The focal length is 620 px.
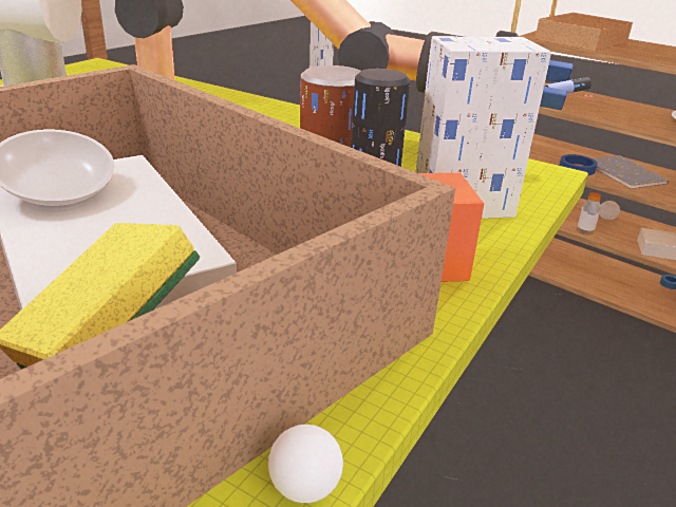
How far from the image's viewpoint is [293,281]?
32.2 cm

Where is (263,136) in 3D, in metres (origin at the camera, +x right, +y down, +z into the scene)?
(-0.061, -0.096, 0.509)

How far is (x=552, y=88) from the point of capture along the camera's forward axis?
0.710 metres

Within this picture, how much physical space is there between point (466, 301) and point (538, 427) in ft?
3.201

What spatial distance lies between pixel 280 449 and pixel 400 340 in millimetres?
141

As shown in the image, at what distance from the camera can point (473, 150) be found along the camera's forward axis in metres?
0.598

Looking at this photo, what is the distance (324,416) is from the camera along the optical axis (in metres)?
0.391

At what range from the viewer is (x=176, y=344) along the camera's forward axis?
27.8 cm

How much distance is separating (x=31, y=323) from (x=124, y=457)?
107mm

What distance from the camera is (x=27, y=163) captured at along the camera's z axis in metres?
0.505

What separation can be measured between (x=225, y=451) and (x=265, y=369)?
50 mm

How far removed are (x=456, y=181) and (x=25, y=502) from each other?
1.295 ft

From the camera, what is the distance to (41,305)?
0.352 meters

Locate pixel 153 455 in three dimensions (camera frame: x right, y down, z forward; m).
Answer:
(-0.088, 0.097, 0.295)

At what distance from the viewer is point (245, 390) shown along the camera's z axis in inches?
12.91

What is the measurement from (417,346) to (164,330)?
0.232 m

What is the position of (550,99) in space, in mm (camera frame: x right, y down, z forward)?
(242, -175, 713)

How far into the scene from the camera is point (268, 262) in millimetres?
318
